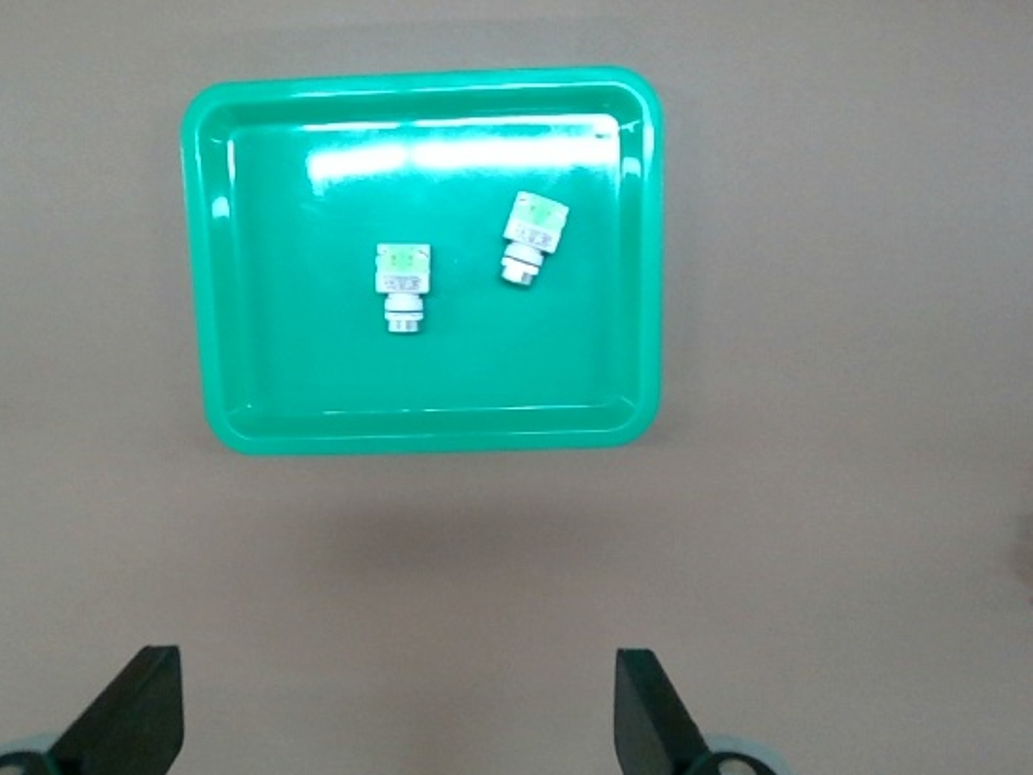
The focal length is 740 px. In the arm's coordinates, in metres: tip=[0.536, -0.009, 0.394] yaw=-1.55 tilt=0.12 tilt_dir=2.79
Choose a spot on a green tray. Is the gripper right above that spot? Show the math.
Green tray: pixel (309, 171)
Spot straight below the gripper: (456, 365)
Error right in the picture ≈ -0.104 m
Error up in the picture ≈ 0.145 m
Picture right, in the arm's axes = (cos(yaw), sin(yaw)) = (cos(-1.55), sin(-1.55)) = (0.021, -1.000)
Picture up, in the arm's axes = (-sin(yaw), cos(yaw)) = (1.000, 0.021)
Move = error right · picture right + error up · picture up = -0.104 · (0.021, -1.000) + 0.145 · (1.000, 0.021) = (0.143, 0.107) m
Target = tip + move = (0.536, -0.009) + (0.143, 0.107) = (0.679, 0.098) m
Distance to move = √(0.143² + 0.107²) = 0.179 m
Lined up (within 0.02 m)? 0.179 ≥ 0.02, so no
